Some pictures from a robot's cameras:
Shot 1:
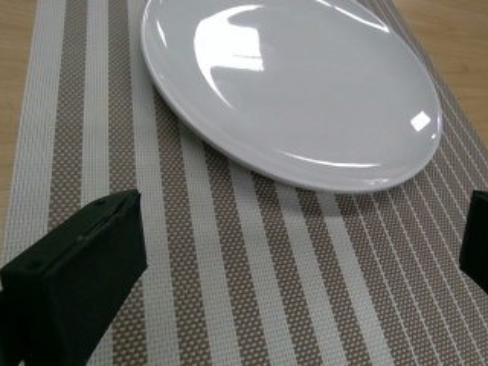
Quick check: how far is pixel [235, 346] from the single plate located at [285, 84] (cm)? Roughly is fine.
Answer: 16 centimetres
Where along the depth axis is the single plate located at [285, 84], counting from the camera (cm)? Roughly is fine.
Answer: 22 centimetres
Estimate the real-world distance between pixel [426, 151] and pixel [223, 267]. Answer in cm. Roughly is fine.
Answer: 14 centimetres
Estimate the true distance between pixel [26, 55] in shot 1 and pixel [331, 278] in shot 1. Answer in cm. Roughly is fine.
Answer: 19 centimetres
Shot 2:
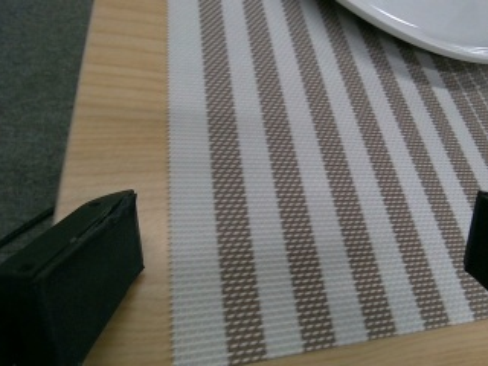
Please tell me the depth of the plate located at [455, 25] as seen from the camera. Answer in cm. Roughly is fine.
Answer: 21 centimetres
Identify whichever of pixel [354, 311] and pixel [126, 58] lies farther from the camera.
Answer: pixel [126, 58]
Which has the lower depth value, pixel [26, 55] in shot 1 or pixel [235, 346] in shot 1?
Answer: pixel [235, 346] in shot 1
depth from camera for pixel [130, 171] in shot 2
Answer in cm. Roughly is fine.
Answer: 12 centimetres
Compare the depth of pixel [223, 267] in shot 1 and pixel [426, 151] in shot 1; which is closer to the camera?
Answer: pixel [223, 267] in shot 1
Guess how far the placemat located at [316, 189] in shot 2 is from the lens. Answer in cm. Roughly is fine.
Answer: 13 centimetres
